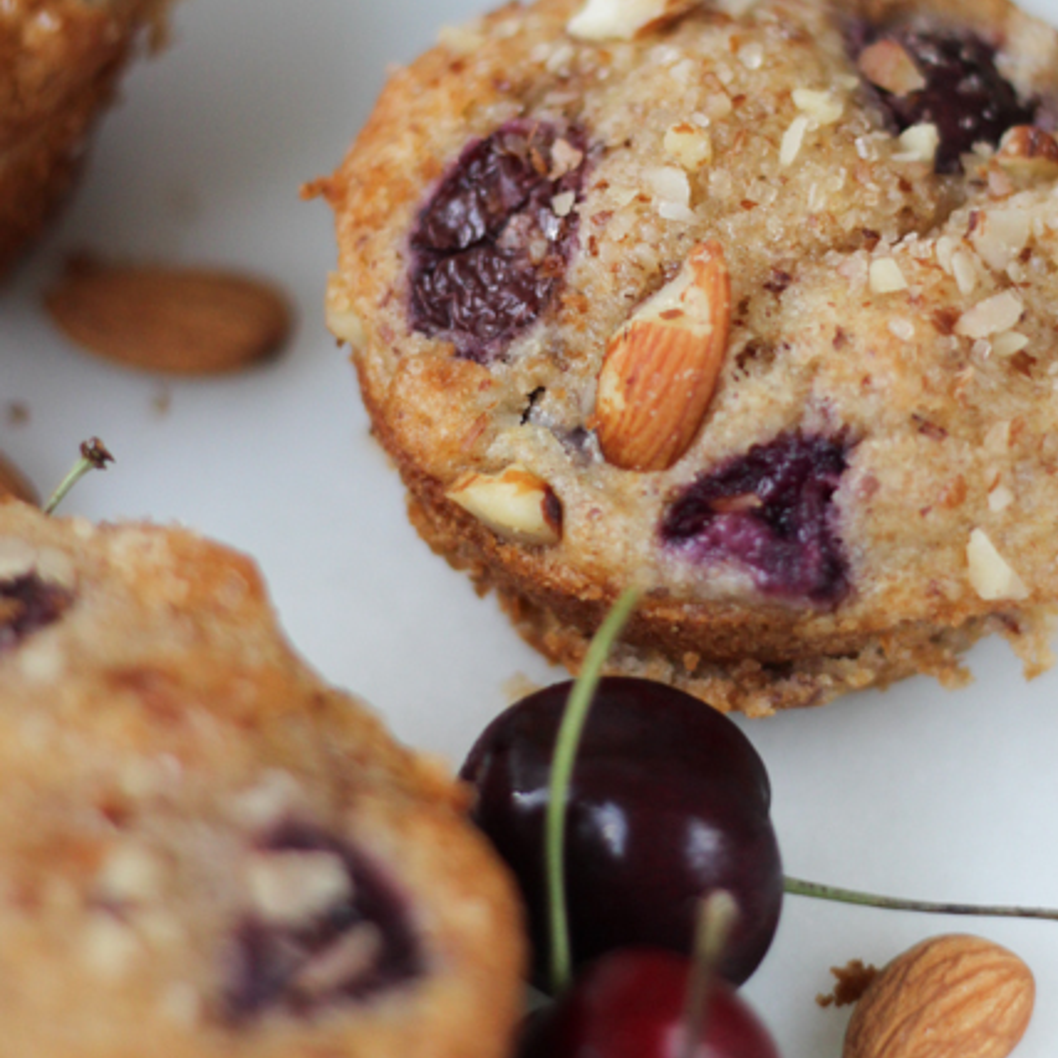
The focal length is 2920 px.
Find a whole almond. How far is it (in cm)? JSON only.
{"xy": [169, 315], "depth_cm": 27.5}
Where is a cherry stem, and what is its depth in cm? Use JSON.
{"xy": [566, 776], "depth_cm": 20.5}
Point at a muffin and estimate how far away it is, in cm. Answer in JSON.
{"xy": [786, 315], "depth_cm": 23.4}
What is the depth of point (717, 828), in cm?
21.2
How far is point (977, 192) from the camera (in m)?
0.241
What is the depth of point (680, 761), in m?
0.214
